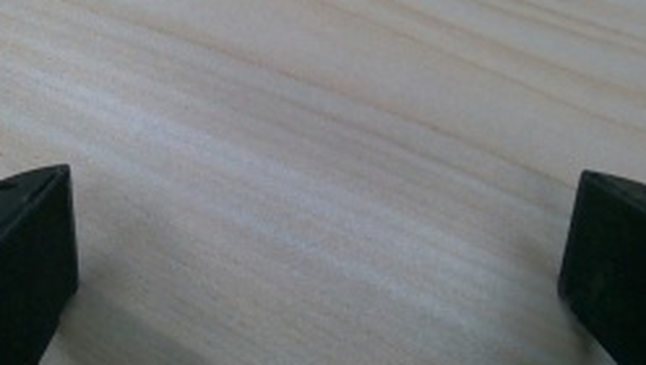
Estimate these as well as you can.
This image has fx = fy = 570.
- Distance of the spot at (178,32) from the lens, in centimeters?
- ~12.3 cm
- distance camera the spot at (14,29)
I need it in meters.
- ~0.119 m
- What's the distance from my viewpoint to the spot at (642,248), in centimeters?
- ~7.8 cm
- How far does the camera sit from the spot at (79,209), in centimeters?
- ~10.3 cm
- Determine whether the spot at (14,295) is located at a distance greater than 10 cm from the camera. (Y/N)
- N
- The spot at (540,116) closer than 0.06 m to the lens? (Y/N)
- N
